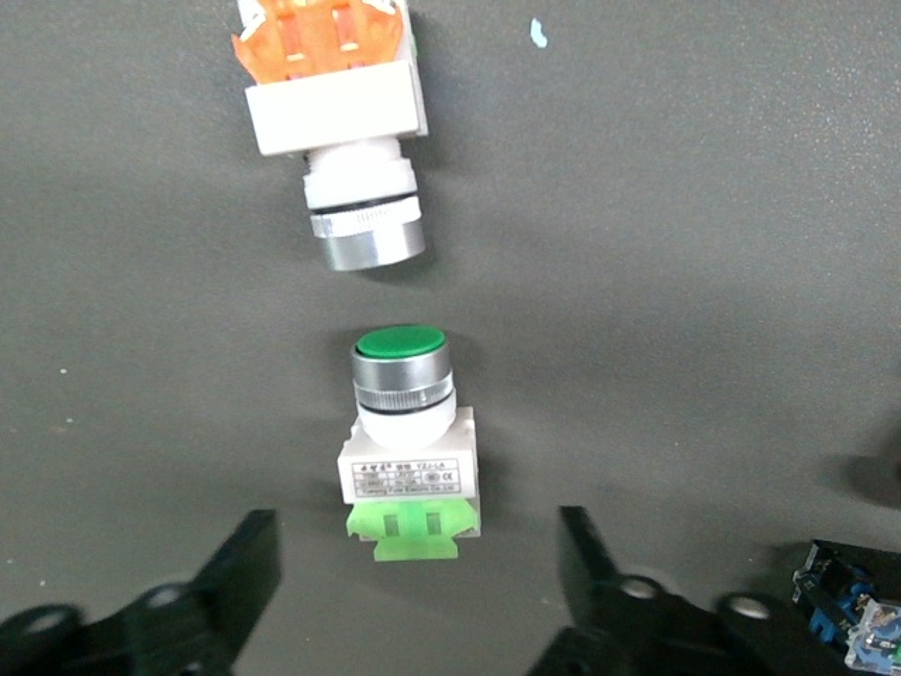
From the end effector fingertips to the green-capped button @ (406, 421) it is 4 centimeters.
